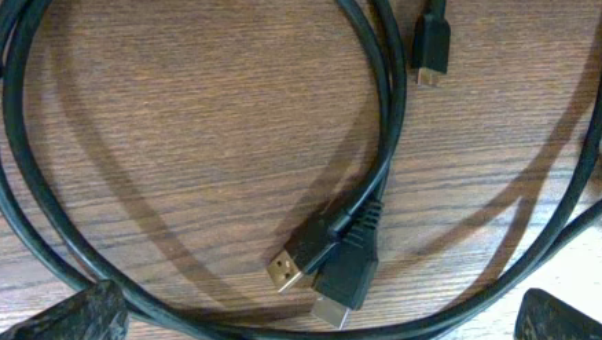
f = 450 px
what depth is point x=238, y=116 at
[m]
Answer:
Approximately 0.177 m
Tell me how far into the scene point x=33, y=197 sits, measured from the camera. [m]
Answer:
Approximately 0.170 m
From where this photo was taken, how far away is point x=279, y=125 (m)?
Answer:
Approximately 0.179 m
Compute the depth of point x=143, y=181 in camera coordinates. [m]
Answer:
Approximately 0.178 m
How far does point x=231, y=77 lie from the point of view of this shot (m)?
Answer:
Approximately 0.174 m
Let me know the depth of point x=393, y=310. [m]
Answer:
Approximately 0.194 m
